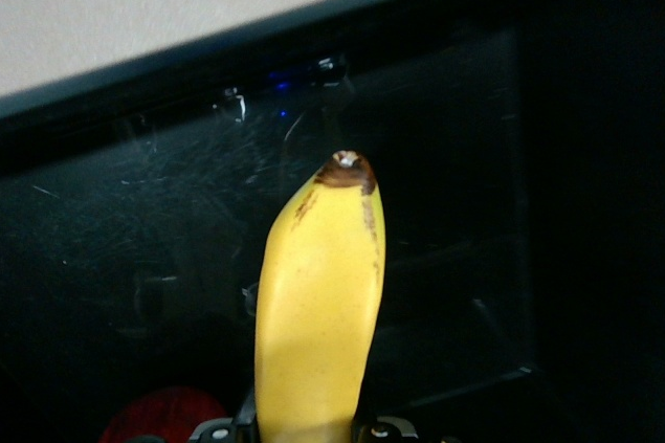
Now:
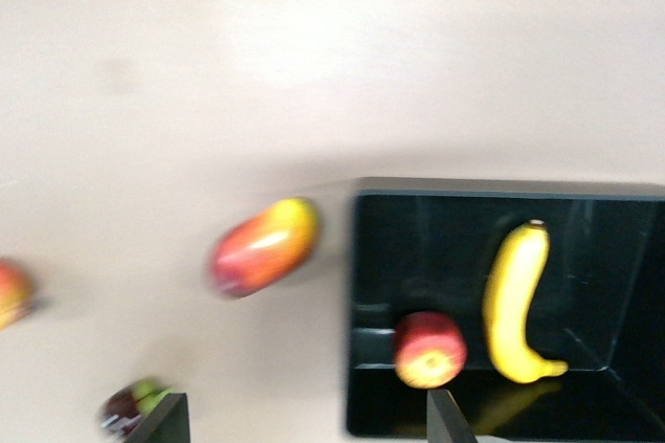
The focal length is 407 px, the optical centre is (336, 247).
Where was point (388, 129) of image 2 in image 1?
out of view
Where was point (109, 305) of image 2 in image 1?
out of view
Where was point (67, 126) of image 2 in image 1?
out of view
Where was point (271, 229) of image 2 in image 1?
out of view
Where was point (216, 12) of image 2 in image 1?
out of view
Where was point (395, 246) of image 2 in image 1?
[52, 298]
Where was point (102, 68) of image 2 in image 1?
out of view
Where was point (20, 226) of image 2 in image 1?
out of view
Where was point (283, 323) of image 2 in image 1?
out of view
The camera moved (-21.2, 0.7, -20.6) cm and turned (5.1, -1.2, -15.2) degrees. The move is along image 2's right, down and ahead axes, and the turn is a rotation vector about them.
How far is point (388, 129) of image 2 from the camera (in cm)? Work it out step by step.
Same point in image 1: out of view, so can't triangulate
Depth ≈ 38.1 cm
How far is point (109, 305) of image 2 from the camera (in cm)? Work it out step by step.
Same point in image 1: out of view, so can't triangulate
Depth ≈ 44.7 cm
